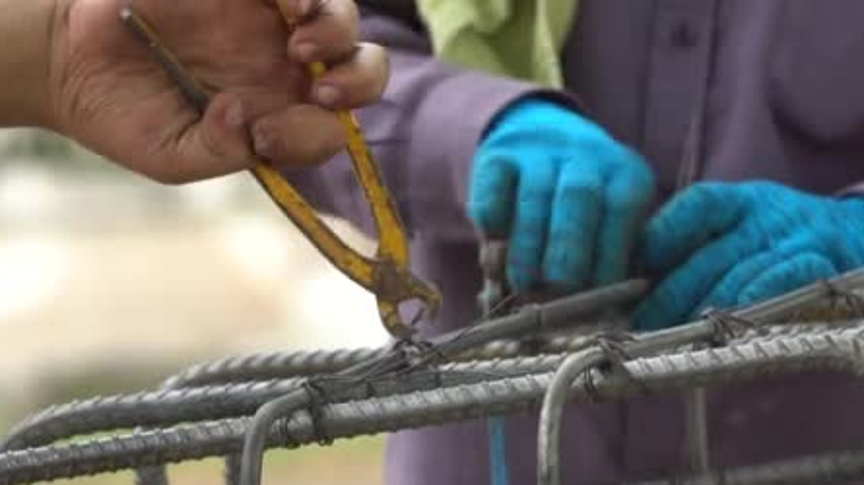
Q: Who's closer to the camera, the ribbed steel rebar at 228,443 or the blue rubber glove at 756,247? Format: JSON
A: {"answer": "ribbed steel rebar"}
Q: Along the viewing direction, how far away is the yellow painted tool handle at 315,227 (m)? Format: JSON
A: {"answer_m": 1.72}
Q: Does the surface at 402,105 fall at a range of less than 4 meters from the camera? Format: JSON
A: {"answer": true}
